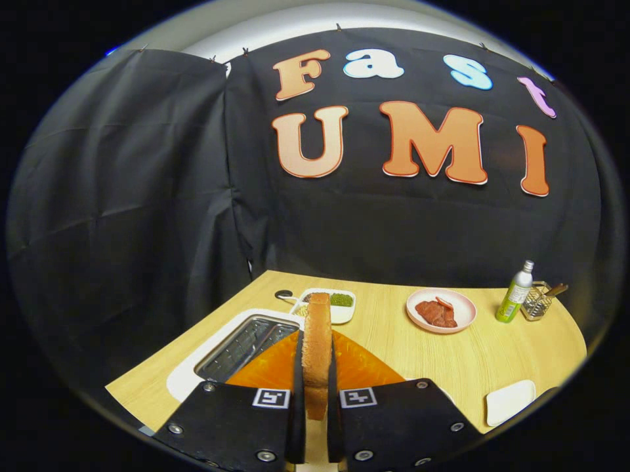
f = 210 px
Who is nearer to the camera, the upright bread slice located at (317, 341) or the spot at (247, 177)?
the upright bread slice located at (317, 341)

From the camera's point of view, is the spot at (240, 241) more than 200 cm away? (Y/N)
N

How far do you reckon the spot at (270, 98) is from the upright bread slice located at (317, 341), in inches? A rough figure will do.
42 in

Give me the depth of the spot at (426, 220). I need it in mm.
680 mm

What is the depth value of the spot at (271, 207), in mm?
979 mm

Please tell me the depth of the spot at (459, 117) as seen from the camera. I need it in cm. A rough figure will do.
49 cm

